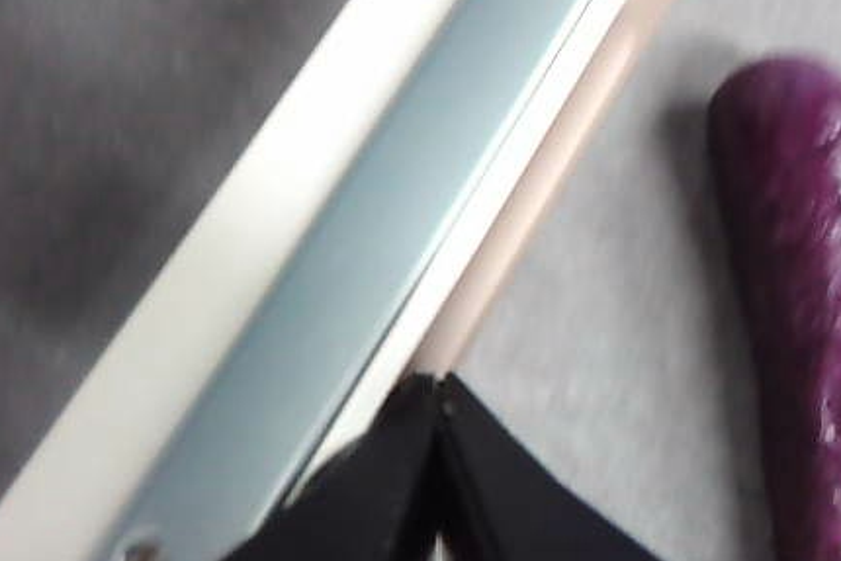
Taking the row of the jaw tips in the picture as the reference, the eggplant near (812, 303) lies above it.
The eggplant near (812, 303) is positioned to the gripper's right.
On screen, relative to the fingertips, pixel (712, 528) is lower.
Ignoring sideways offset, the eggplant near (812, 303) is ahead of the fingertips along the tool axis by 10 cm.
